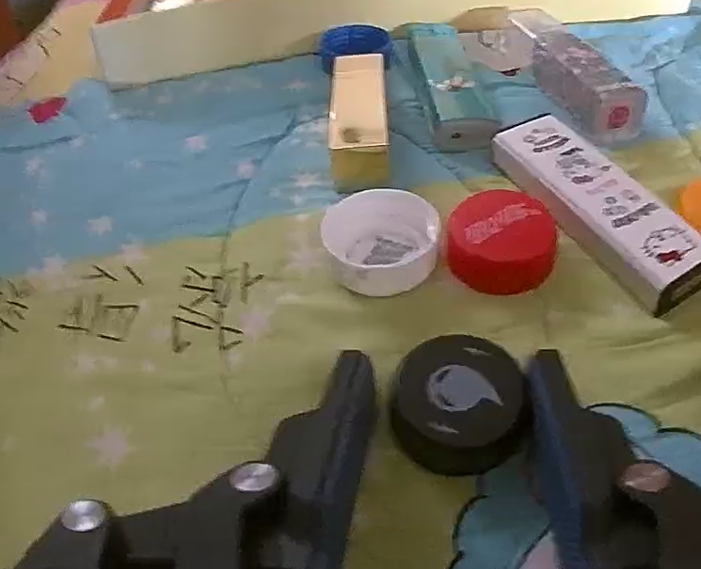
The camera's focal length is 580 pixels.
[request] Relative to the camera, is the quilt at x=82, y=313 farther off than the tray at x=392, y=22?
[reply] No
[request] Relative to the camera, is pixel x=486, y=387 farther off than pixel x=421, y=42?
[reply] No
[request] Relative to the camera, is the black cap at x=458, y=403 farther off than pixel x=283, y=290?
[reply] No
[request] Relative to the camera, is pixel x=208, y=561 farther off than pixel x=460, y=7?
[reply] No
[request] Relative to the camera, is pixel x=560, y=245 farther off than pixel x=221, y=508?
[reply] Yes
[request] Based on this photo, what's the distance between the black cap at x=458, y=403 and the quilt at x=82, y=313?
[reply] 10.7 centimetres
